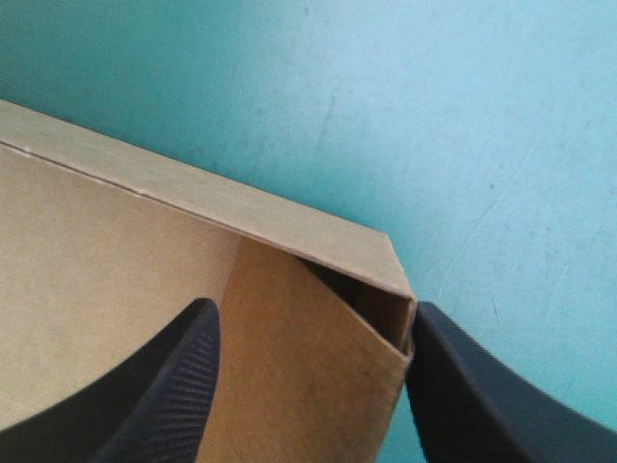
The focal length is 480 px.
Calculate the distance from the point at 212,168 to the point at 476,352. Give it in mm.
approximately 151 millimetres
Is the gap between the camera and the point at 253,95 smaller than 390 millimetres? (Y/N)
Y
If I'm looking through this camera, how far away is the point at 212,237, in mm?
approximately 215 millimetres
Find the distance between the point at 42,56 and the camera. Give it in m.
approximately 0.214 metres
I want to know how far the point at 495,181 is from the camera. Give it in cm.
approximately 20.8 centimetres
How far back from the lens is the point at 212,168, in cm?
approximately 21.6 centimetres
